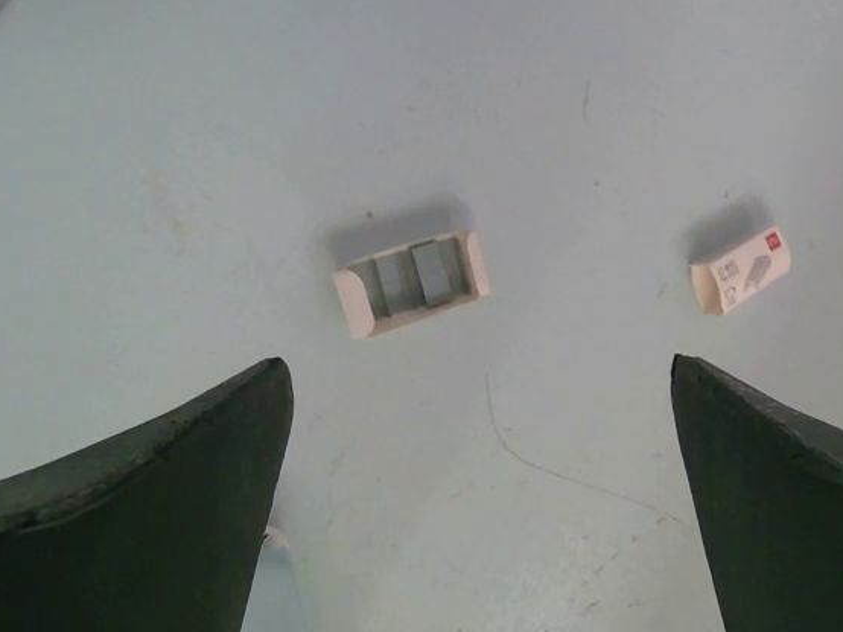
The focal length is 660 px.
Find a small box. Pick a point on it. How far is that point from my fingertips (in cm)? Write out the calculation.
Where the fingertips would meet: pixel (480, 371), depth ≈ 14.9 cm
Small box: pixel (746, 267), depth ≈ 34.6 cm
Ahead = object depth - fingertip depth = 34.6 - 14.9 = 19.7 cm
Right of the fingertips ≈ 13.9 cm
Down from the fingertips ≈ -3.1 cm
Total distance = sqrt(ahead^2 + right^2 + down^2) = sqrt(19.7^2 + 13.9^2 + (-3.1)^2) = 24.3 cm
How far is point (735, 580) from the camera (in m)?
0.111
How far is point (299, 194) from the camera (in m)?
0.265
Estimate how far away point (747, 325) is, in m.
0.376
